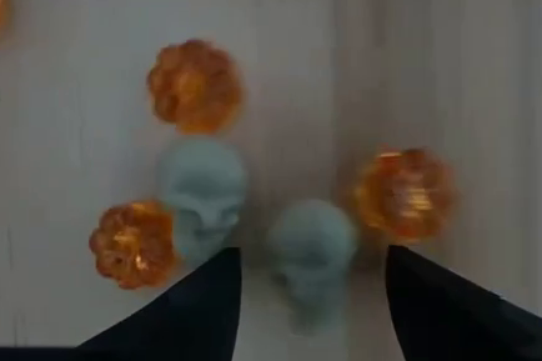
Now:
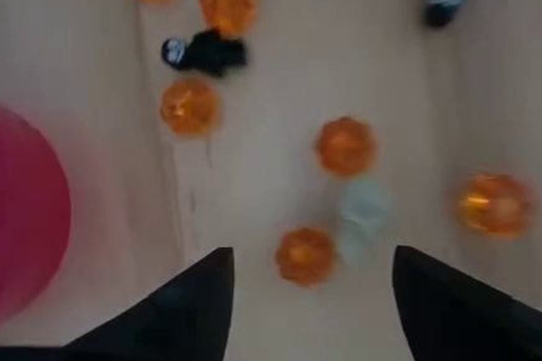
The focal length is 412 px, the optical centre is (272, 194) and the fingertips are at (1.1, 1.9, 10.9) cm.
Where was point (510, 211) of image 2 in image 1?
[421, 209]
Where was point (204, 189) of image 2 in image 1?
out of view
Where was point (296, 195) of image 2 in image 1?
[122, 156]
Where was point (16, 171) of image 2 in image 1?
out of view
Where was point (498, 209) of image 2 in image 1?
[407, 205]
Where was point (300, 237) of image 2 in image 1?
[127, 219]
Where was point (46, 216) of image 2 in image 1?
out of view
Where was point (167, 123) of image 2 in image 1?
out of view
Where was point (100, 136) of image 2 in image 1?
out of view
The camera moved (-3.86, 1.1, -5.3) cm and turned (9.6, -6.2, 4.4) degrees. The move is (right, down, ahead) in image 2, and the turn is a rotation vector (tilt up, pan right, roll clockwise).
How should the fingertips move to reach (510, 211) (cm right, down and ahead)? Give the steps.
Same point in image 1: (421, 209)
Lens distortion: small
With the camera's turn undone = (421, 209) rotated by (-9.6, 6.2, -4.4) degrees = (481, 267)
Parallax in y = 267 - 211 = 56 px
Pixels from centre = 267 - 194 = 73 px
Depth = (focal length · move down - pixels from centre · move ahead) / parallax = (412 · 1.1 - 73 · (-5.3)) / 56 = (453.2 - (-386.9)) / 56 = 840.1 / 56 = 15.0 cm
Right of the camera = (x - centre x) · depth / focal length = (510 - 272) · 15.0 / 412 = 8.7 cm
Down from the camera = (y - centre y) · depth / focal length = (211 - 194) · 15.0 / 412 = 0.6 cm
From the fingertips = (right, down, depth) - fingertips = (8.7, 0.6, 15.0) - (1.1, 1.9, 10.9) = (7.6, -1.3, 4.1) cm
Would closing now pinch that exact spot? no
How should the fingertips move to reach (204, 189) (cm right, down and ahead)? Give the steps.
Same point in image 1: out of view, so can't triangulate
Depth by eye ≈ 17.5 cm
Right of the camera = (x - centre x) · depth / focal length = (204 - 272) · 17.5 / 412 = -2.9 cm
Down from the camera = (y - centre y) · depth / focal length = (189 - 194) · 17.5 / 412 = -0.2 cm
From the fingertips = (right, down, depth) - fingertips = (-2.9, -0.2, 17.5) - (1.1, 1.9, 10.9) = (-4.0, -2.1, 6.6) cm
Would closing now pinch that exact spot? no
